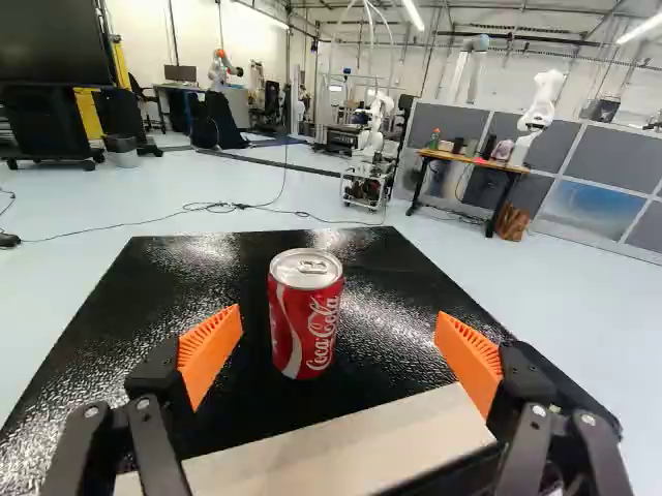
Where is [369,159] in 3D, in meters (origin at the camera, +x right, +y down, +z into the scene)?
(0.318, -1.118, 2.729)

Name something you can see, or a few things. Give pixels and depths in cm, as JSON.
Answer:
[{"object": "pale strip", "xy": [352, 443], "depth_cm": 18.5}, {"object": "red can", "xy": [307, 327], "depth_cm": 19.1}]

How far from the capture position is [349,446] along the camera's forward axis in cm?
18.3

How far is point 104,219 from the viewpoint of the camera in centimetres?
202.3

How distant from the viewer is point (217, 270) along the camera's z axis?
1.193 ft

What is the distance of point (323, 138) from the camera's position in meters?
5.692

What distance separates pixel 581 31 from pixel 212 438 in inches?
369.00

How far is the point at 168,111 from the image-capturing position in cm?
585.2

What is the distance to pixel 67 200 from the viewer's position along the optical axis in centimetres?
224.4

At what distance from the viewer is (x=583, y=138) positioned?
240.4 cm

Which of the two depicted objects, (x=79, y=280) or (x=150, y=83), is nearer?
(x=79, y=280)

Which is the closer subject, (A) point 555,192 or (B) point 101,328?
(B) point 101,328

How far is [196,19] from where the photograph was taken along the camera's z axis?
17.592 feet

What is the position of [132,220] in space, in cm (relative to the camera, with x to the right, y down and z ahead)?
(-174.8, -33.8, 205.1)

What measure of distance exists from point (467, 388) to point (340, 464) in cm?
10.6

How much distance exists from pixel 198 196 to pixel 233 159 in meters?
1.937

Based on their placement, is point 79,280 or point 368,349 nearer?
point 368,349

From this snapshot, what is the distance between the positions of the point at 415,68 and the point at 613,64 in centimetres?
447.2
